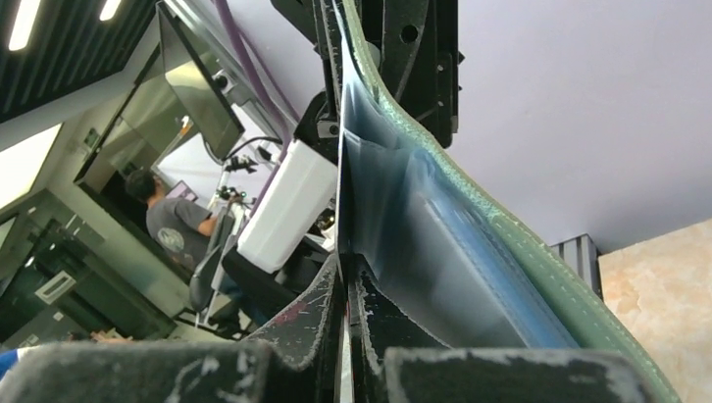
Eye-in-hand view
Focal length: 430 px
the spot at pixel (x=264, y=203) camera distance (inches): 16.4
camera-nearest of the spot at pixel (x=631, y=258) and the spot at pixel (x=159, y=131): spot at pixel (x=631, y=258)
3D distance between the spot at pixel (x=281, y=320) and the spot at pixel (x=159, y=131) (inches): 196.2
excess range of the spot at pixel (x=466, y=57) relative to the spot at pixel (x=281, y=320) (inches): 20.4
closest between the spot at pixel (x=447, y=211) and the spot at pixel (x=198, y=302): spot at pixel (x=447, y=211)
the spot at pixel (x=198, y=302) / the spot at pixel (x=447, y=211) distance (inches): 23.0
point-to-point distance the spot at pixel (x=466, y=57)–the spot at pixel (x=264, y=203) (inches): 14.7
